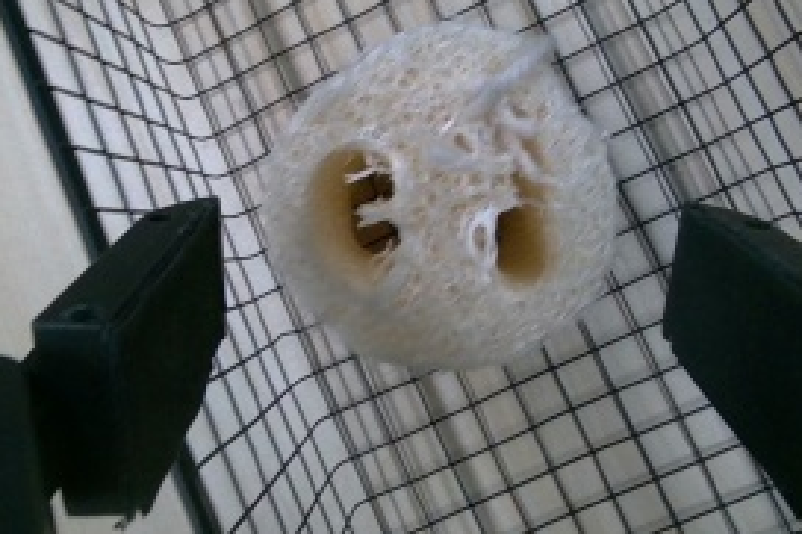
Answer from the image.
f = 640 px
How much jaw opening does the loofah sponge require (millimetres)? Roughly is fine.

59

